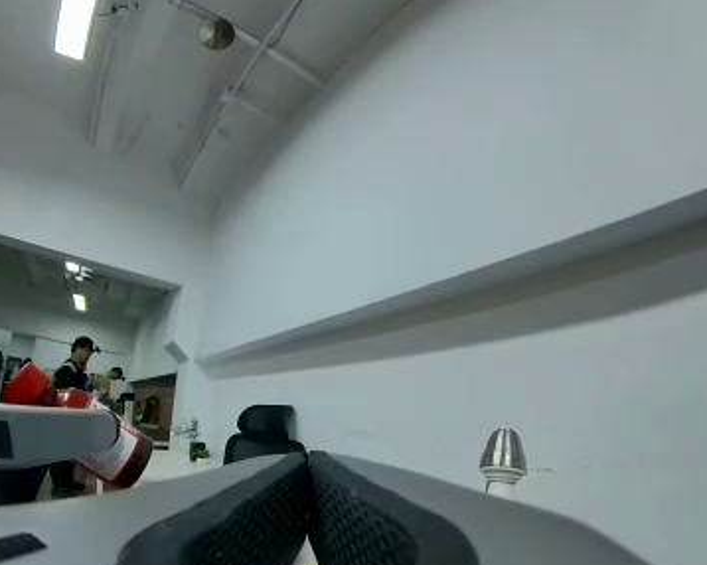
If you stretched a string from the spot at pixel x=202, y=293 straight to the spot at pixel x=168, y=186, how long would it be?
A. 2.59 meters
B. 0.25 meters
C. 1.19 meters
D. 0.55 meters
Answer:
C
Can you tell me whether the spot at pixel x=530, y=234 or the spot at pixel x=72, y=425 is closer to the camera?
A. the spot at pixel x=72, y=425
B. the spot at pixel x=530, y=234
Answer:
A
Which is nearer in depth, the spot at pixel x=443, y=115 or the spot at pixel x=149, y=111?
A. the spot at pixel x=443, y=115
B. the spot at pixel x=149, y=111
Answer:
A
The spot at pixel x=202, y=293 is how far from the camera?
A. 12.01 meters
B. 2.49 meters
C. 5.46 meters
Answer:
B
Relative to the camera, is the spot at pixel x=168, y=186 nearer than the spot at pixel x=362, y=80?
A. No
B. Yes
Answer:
A
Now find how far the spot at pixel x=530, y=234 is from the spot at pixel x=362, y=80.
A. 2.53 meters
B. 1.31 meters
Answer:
B
